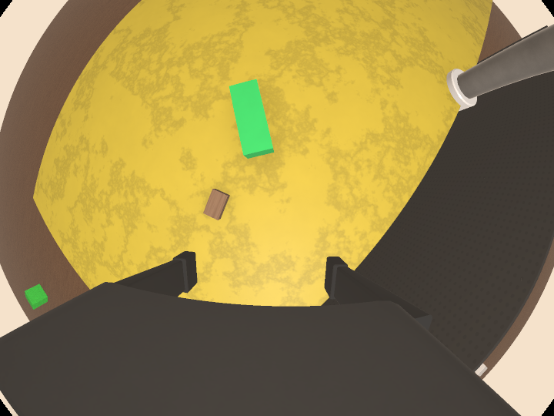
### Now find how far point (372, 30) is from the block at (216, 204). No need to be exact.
44 centimetres

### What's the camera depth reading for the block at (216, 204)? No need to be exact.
31 centimetres

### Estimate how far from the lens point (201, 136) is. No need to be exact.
31 centimetres

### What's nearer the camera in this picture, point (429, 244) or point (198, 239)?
point (198, 239)

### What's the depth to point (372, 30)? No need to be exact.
28 centimetres

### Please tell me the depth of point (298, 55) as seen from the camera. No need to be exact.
29 centimetres

